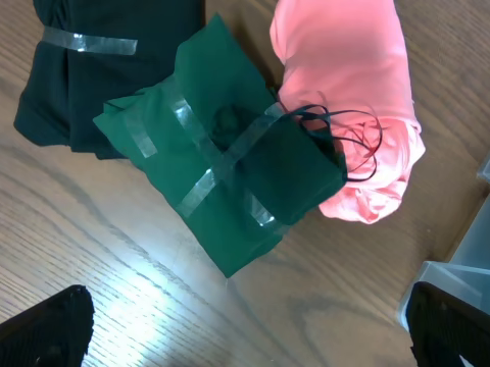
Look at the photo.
> Please give the three-axis offset from the jaws to the salmon-pink garment at (337,37). Give it in inches.
right 3.2 / up 2.4 / forward 9.5
